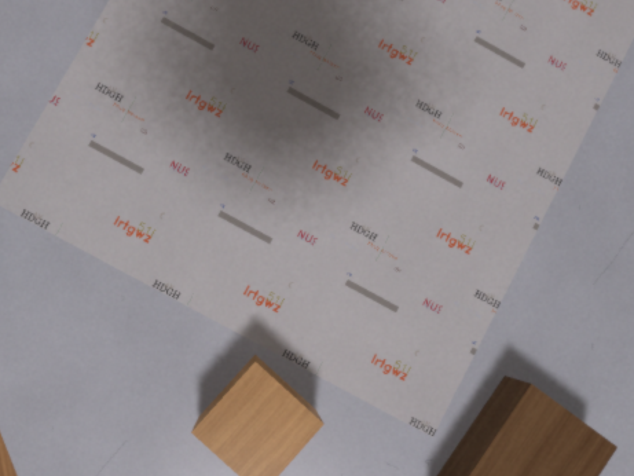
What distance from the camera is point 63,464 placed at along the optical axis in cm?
28.2

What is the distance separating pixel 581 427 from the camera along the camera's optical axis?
27.3 cm

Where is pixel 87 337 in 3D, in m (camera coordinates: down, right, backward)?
(0.041, -0.095, -0.288)

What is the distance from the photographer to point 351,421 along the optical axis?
29.4 cm

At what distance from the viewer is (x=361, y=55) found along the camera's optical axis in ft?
1.01

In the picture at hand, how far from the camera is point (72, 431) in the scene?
11.18 inches

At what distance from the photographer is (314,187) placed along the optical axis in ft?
0.99

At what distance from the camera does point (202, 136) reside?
0.30 m

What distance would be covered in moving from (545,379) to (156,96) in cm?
20.7

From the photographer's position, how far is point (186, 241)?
295 mm

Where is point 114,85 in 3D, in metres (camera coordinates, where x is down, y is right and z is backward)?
(-0.064, -0.086, -0.298)
